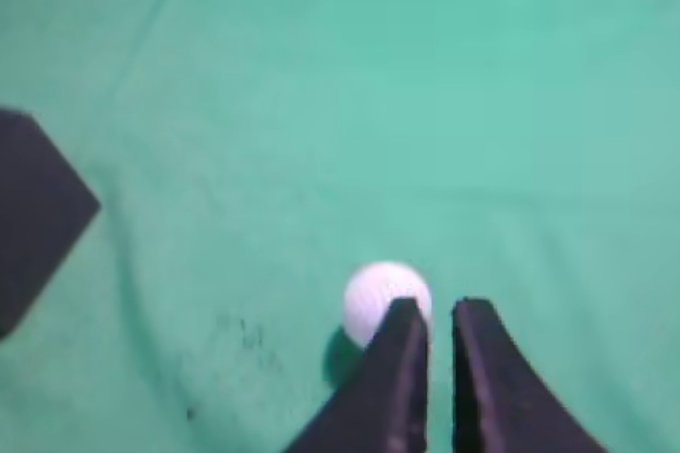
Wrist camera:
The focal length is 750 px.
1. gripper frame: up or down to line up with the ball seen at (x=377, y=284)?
It's down in the gripper's frame.
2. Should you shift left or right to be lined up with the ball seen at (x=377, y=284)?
The answer is left.
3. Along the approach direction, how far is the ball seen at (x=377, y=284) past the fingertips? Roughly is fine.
Approx. 7 inches.
